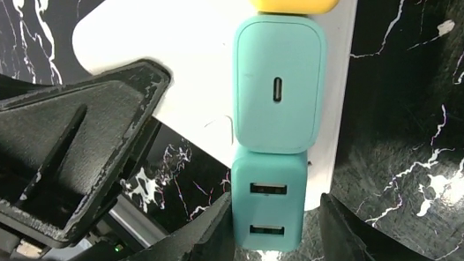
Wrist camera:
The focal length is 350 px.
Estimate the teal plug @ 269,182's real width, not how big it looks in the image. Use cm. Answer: Roughly 2.5 centimeters.
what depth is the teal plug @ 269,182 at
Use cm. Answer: It's about 11.5 centimeters away.
